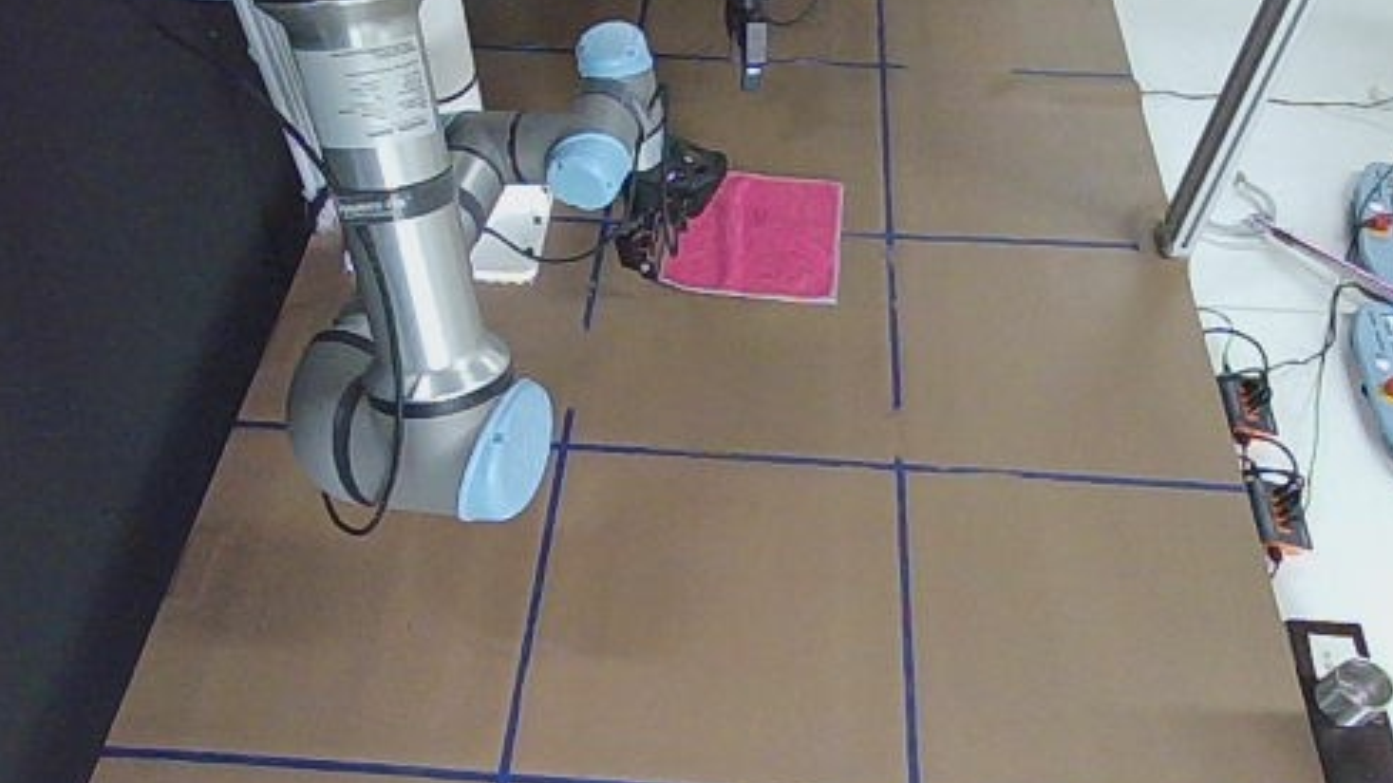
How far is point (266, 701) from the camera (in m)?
1.067
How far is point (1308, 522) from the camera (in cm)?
128.2
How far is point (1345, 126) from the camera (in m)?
1.782
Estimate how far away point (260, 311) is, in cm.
151.3
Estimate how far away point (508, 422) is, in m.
0.807
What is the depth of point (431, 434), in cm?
80.1
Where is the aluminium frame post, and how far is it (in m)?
(1266, 64), 1.193 m
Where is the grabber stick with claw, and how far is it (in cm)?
(1269, 226), 162.8 cm
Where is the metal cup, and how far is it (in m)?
(1351, 693), 1.086 m
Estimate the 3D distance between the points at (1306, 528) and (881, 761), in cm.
64.9
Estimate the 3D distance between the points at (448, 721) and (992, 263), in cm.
93.3
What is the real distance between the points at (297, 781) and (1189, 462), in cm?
104.2
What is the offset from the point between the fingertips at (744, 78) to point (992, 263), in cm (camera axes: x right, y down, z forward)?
33.8, 26.9, -3.8
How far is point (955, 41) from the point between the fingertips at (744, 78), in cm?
47.3
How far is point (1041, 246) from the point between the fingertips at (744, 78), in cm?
47.6
